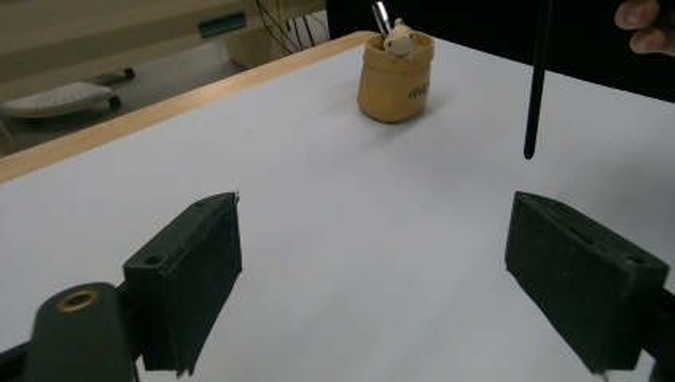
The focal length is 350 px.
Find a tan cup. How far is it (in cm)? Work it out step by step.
Pixel: (395, 77)
Opposite edges: (361, 71), (429, 81)
Size in pixels = √((429 - 361)² + (81 - 71)²) = 69 px
Physical size ≈ 7.5 cm
Depth = focal length × physical size / size in pixels = 350 × 7.5 / 69 = 38.0 cm
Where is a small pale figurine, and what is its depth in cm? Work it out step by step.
Pixel: (400, 42)
Opposite edges: (389, 34), (413, 47)
Size in pixels = √((413 - 389)² + (47 - 34)²) = 27 px
Physical size ≈ 2.6 cm
Depth = focal length × physical size / size in pixels = 350 × 2.6 / 27 = 33.7 cm
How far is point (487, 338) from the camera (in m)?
0.211
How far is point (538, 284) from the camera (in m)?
0.086
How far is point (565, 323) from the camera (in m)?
0.077
